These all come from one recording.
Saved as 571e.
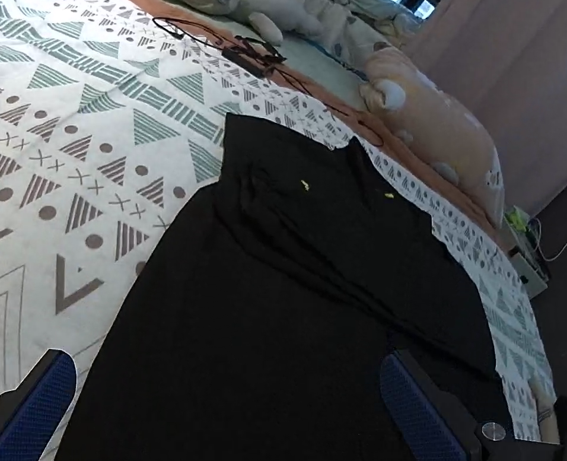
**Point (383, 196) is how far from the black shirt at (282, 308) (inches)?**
15.5 inches

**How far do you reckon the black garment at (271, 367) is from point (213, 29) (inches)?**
33.1 inches

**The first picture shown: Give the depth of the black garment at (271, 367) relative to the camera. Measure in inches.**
10.3 inches

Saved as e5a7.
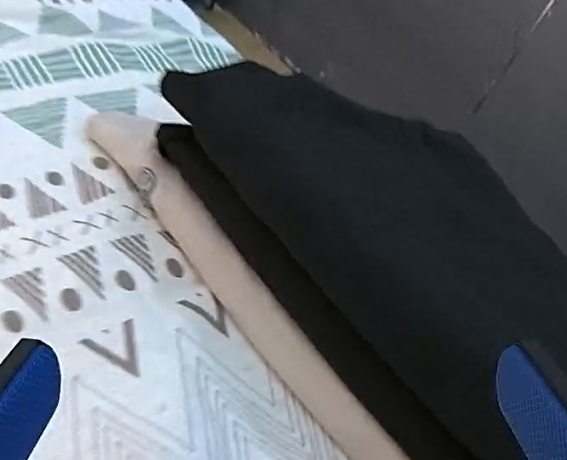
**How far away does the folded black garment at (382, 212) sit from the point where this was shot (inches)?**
14.2 inches

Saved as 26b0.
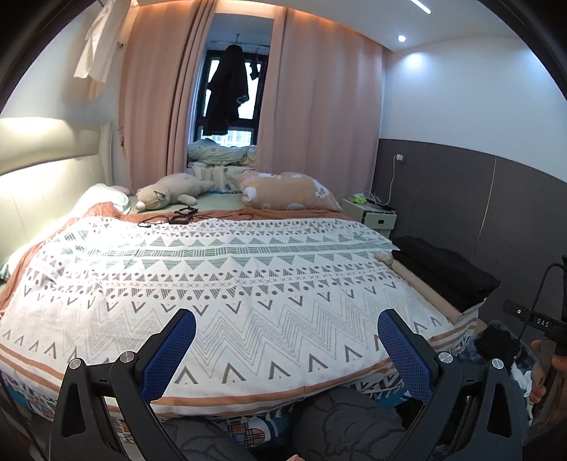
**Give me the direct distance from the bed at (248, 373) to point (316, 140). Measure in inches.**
75.4 inches

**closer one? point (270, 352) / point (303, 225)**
Point (270, 352)

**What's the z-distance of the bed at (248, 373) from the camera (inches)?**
12.4 inches

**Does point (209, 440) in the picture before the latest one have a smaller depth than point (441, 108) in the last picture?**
Yes

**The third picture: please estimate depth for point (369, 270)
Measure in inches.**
28.4 inches

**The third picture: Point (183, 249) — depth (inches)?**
29.0 inches

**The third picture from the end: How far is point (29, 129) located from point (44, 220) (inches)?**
5.0 inches

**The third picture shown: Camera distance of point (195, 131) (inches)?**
82.0 inches

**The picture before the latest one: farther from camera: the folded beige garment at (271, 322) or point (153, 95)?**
Point (153, 95)

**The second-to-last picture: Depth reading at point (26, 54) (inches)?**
19.4 inches

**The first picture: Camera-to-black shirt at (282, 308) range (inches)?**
12.4 inches

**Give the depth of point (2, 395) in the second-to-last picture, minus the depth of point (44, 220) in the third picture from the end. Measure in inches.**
-5.7 inches

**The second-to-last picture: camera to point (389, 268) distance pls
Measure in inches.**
12.9 inches

